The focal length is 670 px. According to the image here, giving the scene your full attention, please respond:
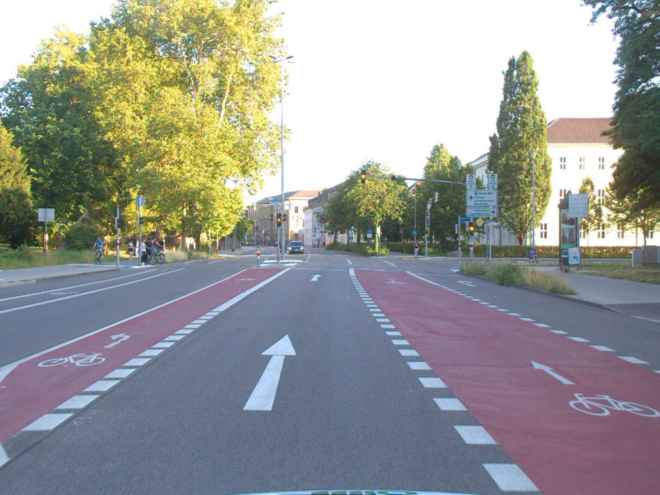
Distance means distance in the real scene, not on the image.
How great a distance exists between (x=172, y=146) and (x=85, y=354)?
5069cm

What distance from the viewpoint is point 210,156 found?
6046 centimetres

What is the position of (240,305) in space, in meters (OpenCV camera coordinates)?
(-2.07, 1.26, 15.38)

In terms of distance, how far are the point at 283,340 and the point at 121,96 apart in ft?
201

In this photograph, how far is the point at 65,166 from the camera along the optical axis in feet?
244

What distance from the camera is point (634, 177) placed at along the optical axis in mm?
32391

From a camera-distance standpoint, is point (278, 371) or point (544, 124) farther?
point (544, 124)

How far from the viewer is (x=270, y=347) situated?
936cm

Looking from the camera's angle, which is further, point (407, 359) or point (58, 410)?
point (407, 359)

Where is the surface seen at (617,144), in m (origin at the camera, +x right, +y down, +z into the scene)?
(15.27, -5.19, 35.36)

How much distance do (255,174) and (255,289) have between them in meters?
51.9

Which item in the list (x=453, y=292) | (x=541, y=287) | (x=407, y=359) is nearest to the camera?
(x=407, y=359)

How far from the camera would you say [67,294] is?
19.4 m

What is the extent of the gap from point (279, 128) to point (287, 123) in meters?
1.07

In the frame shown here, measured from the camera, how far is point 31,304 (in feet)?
53.6

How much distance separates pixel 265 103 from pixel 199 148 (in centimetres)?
868

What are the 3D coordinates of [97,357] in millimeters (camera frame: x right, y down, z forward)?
(-2987, 1348, 8566)

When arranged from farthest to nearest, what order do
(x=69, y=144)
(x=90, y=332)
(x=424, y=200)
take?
1. (x=424, y=200)
2. (x=69, y=144)
3. (x=90, y=332)

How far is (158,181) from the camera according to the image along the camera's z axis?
55924mm

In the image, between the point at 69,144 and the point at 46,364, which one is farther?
the point at 69,144

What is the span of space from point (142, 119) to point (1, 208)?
58.9 feet

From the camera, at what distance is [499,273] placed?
93.7 feet

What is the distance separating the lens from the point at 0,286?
946 inches
